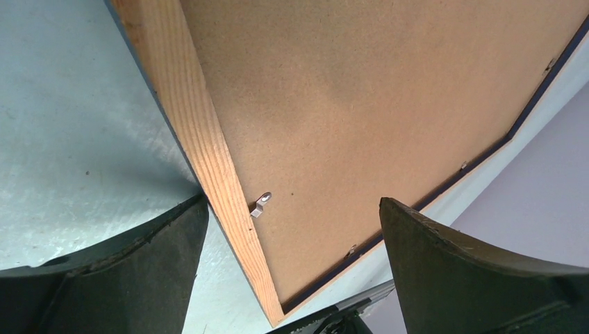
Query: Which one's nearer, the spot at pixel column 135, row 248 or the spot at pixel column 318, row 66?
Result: The spot at pixel column 135, row 248
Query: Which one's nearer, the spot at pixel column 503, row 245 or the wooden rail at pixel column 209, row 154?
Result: The wooden rail at pixel column 209, row 154
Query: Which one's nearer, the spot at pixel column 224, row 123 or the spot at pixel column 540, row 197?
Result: The spot at pixel column 224, row 123
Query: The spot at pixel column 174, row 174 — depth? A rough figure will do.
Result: 13 centimeters
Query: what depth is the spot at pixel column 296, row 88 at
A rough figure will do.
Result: 13 centimeters
